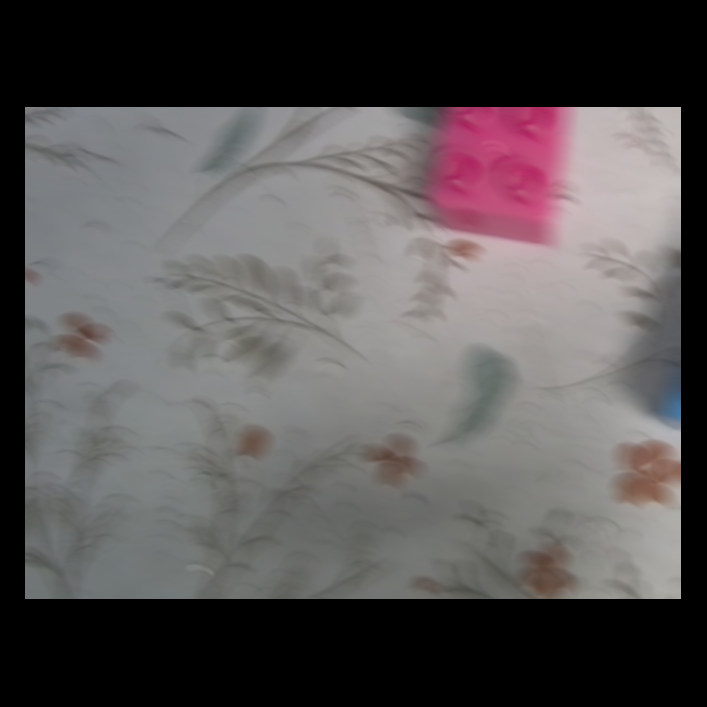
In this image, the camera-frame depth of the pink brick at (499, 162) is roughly 6 inches.
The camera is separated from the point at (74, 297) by 8 inches.
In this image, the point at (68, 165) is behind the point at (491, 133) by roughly 2 inches.
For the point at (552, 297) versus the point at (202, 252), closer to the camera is the point at (552, 297).
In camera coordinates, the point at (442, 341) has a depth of 7 inches.
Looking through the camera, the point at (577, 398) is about 7 inches away.
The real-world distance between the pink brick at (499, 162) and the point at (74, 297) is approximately 5 inches.
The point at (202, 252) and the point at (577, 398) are 4 inches apart.
